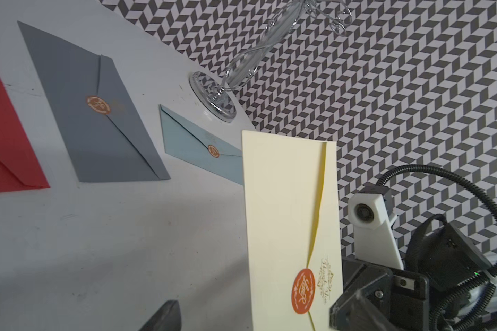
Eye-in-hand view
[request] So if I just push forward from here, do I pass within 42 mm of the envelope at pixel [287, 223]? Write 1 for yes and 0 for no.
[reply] 1
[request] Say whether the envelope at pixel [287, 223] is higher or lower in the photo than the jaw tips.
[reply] In the photo, the envelope at pixel [287, 223] appears higher than the jaw tips.
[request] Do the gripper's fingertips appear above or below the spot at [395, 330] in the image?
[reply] The gripper's fingertips appear above the spot at [395, 330] in the image.
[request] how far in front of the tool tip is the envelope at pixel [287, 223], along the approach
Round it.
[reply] 3 in or so.
